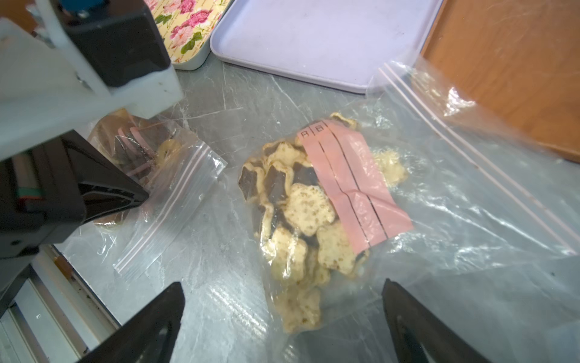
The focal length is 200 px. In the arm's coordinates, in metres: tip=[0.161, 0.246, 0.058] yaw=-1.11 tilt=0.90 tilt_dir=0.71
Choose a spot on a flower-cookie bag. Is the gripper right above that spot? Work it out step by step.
Flower-cookie bag: pixel (310, 207)
Spot straight below the gripper: (298, 288)
Error right in the image ≈ 0.010 m
Error up in the image ≈ 0.043 m
Image right, in the arm's axes = (cos(yaw), sin(yaw)) = (cos(-1.11), sin(-1.11)) = (0.445, -0.896)
Image up, in the arm's axes = (-sin(yaw), cos(yaw)) = (0.896, 0.445)
Move = error right × image right + error up × image up = 0.010 × (0.445, -0.896) + 0.043 × (0.896, 0.445) = (0.043, 0.010) m
New position = tip + move = (0.161, 0.246) + (0.043, 0.010) = (0.204, 0.256) m
Distance to move = √(0.043² + 0.010²) = 0.044 m
Lined up (within 0.02 m)? 0.044 ≥ 0.02, so no
